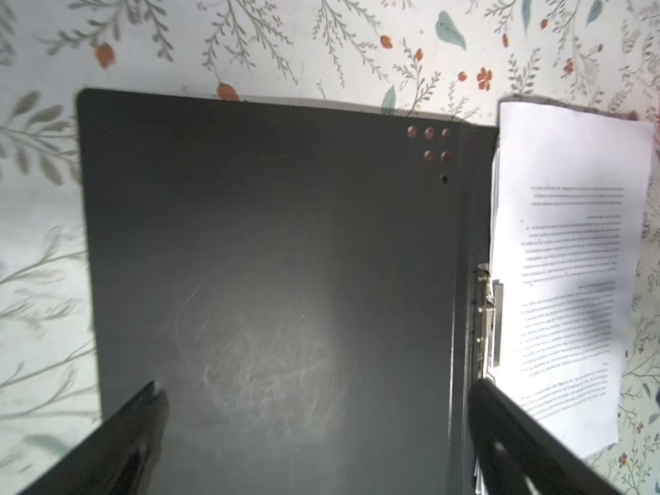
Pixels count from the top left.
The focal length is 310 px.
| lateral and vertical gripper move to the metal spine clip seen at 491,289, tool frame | 5.8 in right; 2.9 in down. |
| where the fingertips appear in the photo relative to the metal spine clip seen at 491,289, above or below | Below. |
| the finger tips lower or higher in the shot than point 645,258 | Lower. |
